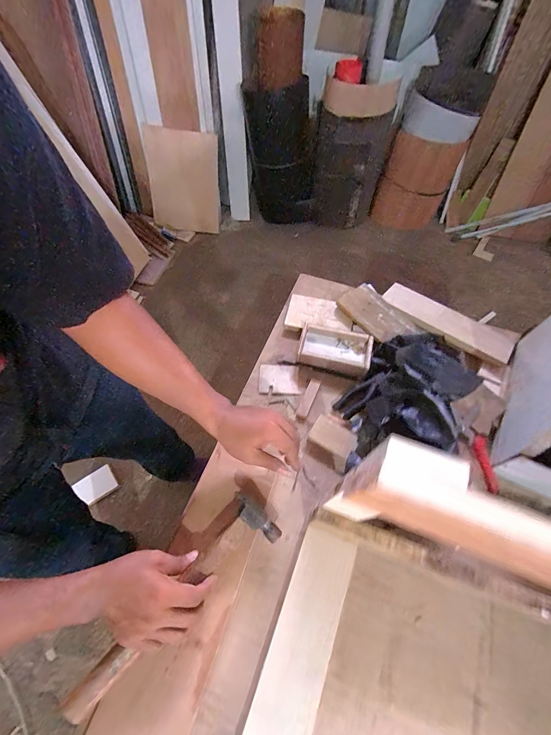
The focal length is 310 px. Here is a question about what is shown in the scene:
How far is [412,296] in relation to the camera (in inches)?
27.91

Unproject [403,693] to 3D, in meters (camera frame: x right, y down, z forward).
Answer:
(0.171, 0.437, 0.389)

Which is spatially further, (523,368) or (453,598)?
(523,368)

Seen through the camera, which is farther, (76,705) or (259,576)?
(259,576)

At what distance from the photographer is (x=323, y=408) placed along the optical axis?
0.586 m

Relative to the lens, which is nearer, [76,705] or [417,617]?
[76,705]

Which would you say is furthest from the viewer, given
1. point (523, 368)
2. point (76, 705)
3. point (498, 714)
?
point (523, 368)

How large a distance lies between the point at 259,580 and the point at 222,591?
60mm

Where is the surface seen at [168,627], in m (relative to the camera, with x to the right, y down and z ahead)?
(-0.129, 0.314, 0.359)

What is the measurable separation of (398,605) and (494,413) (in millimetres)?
358

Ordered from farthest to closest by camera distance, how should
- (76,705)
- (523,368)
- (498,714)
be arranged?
(523,368) → (498,714) → (76,705)

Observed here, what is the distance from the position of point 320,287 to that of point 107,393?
1.681 feet

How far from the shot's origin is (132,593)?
0.354 m

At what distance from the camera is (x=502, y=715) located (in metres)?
0.374

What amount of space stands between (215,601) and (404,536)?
0.918ft

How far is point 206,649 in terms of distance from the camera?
0.395 metres

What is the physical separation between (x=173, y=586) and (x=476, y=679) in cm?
42.5

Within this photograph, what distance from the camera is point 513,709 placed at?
376 millimetres

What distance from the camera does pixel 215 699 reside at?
0.386 m

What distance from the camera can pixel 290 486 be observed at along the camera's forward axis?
1.716 feet

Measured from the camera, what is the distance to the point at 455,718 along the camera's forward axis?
0.375m

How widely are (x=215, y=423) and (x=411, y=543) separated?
0.303 metres

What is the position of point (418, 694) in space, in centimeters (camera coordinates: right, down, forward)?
(19.1, 43.7, 38.8)
